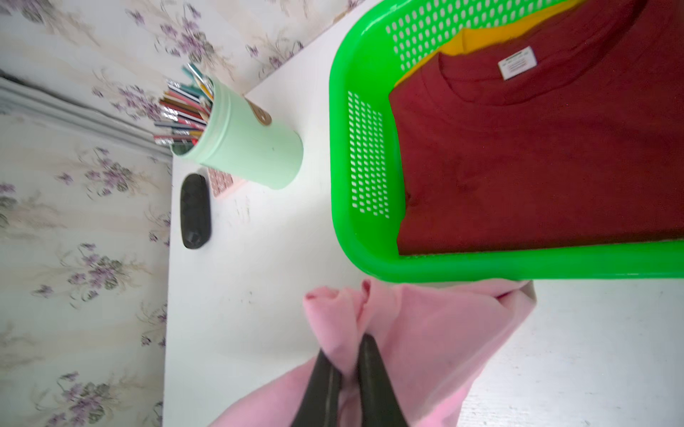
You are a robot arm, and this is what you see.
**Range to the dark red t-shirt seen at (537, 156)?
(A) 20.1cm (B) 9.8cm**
(A)

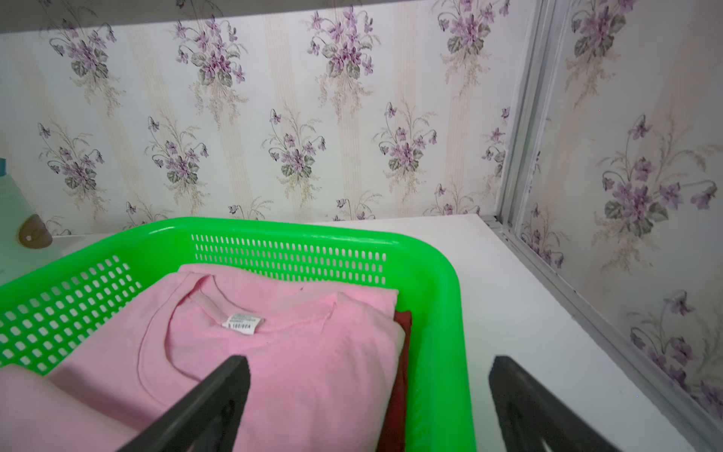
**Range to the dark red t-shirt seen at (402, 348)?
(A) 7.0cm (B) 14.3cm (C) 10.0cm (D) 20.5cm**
(D)

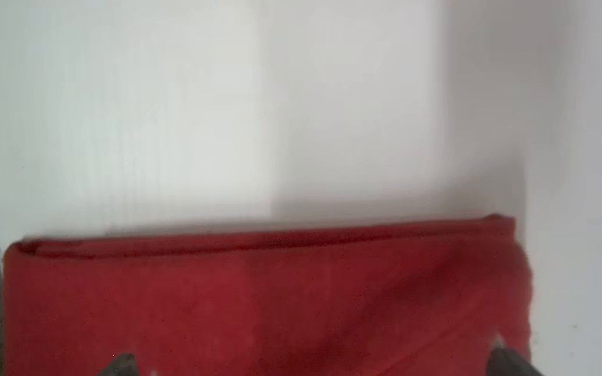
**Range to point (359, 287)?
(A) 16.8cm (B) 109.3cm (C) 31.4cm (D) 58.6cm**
(A)

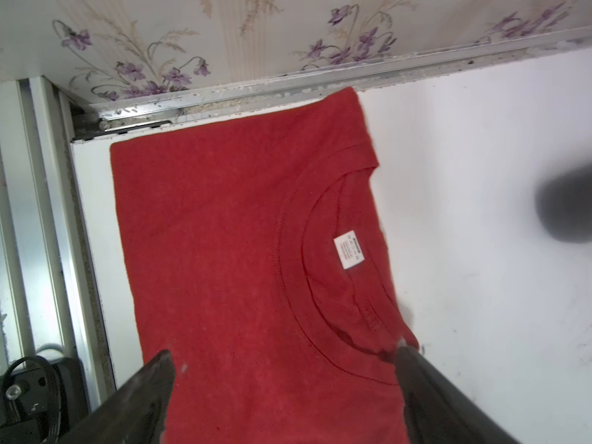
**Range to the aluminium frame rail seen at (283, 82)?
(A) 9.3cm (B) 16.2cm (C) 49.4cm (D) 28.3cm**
(D)

